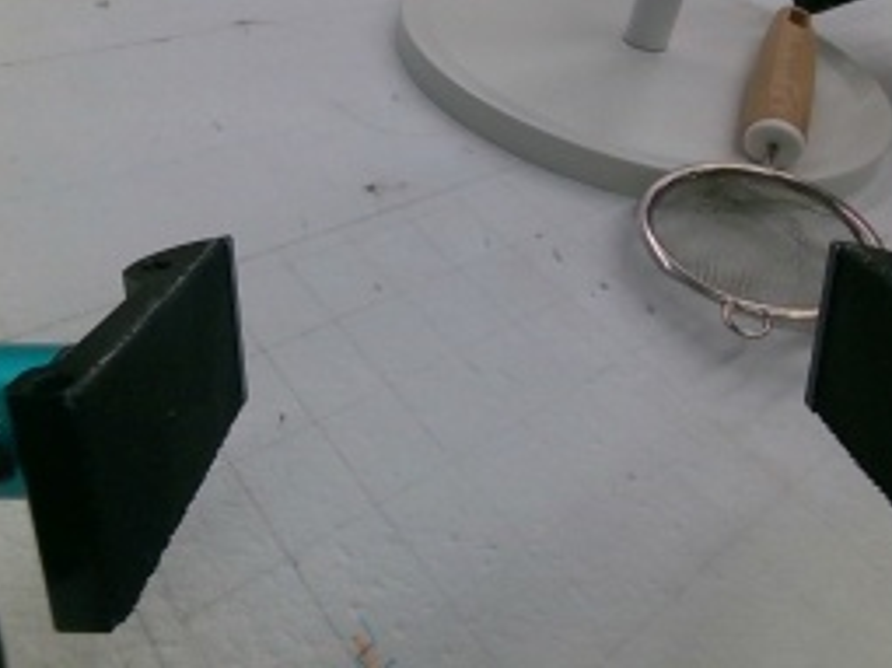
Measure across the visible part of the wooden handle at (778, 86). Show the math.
Physical size ≈ 2.2 cm
Endpoints: (750, 82), (812, 91)
Size in pixels = √((812 - 750)² + (91 - 82)²) = 63 px
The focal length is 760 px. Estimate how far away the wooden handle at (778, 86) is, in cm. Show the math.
Distance from the camera = focal length · physical size / size in pixels = 760 · 2.2 / 63 = 26.5 cm
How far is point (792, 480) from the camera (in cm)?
16.9
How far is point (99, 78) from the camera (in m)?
0.260
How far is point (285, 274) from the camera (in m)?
0.197
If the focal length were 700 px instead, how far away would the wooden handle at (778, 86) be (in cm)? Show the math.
Distance from the camera = focal length · physical size / size in pixels = 700 · 2.2 / 63 = 24.4 cm
